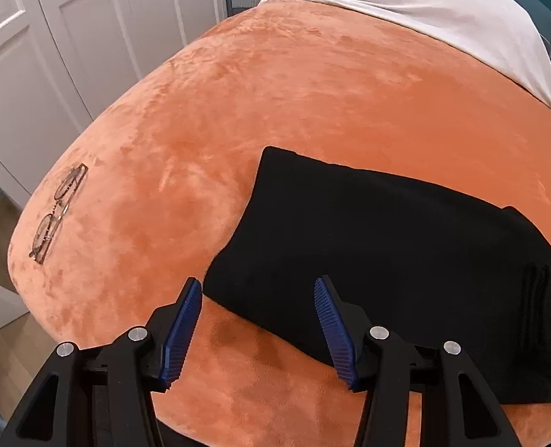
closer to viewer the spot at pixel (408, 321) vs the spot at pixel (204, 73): The spot at pixel (408, 321)
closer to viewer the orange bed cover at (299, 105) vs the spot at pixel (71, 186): The spot at pixel (71, 186)
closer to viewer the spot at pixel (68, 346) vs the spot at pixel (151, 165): The spot at pixel (68, 346)
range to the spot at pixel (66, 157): 28.5 cm
